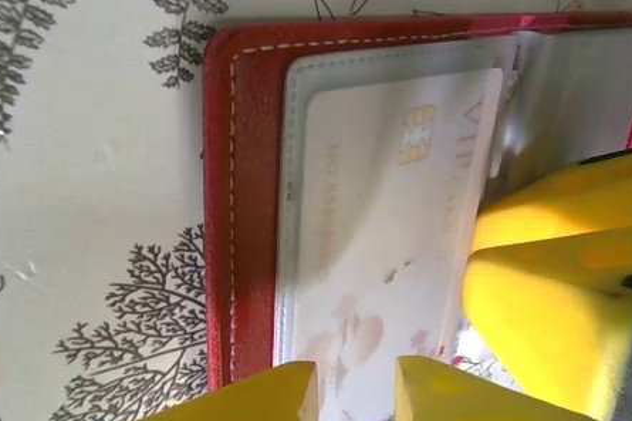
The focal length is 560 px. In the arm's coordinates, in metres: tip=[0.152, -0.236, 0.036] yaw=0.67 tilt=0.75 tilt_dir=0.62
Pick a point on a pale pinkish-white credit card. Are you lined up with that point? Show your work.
Pale pinkish-white credit card: at (378, 211)
Going straight down, the gripper lands at: (294, 334)
Offset right in the image: about 0.022 m
Offset up in the image: about 0.018 m
Image right, in the arm's axes = (cos(yaw), sin(yaw)) = (cos(0.67), sin(0.67)) = (0.784, 0.621)
Image up, in the arm's axes = (-sin(yaw), cos(yaw)) = (-0.621, 0.784)
Move = offset right * image right + offset up * image up = 0.022 * (0.784, 0.621) + 0.018 * (-0.621, 0.784) = (0.006, 0.028) m
Target = tip + move = (0.152, -0.236) + (0.006, 0.028) = (0.158, -0.208) m
Distance to move = sqrt(0.006^2 + 0.028^2) = 0.029 m
Lined up (within 0.02 m)? 0.029 >= 0.02, so no
